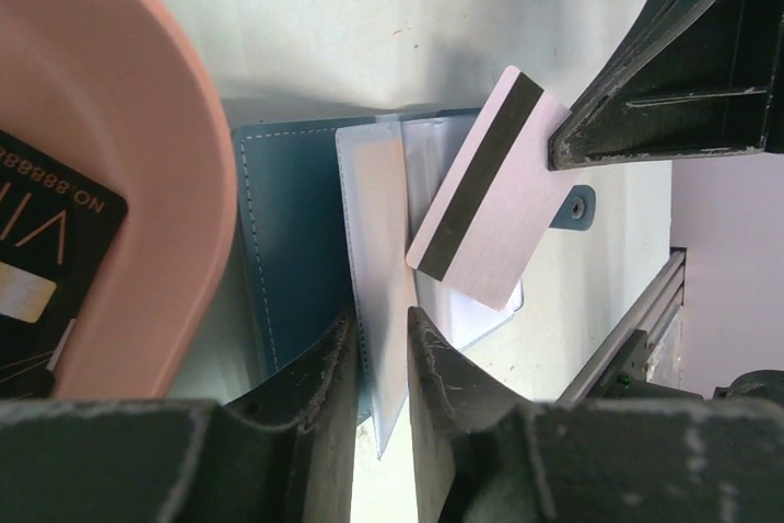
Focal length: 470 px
[request] To drag the pink oval tray seen at column 74, row 69 toward the middle of the image, which side of it do you hold, left or right?
[reply] right
[request] A gripper heading camera-left to come level with the black VIP credit card seen at column 23, row 219 halts here. Which error is this, overshot or stopped short?
[reply] stopped short
